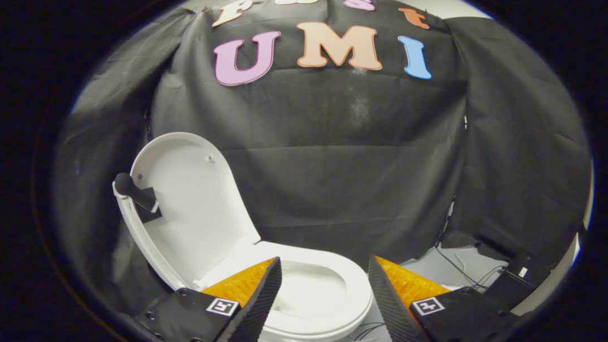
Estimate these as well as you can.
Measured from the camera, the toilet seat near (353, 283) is 0.294 meters away.
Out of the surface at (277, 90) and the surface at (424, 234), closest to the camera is the surface at (277, 90).
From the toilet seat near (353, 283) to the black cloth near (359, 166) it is 0.541 meters.
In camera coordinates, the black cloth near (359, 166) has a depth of 0.733 meters.
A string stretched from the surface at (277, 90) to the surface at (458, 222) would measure 1.305 meters.
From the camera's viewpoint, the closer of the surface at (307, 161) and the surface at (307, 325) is the surface at (307, 325).
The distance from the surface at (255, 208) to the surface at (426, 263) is 0.914 meters.
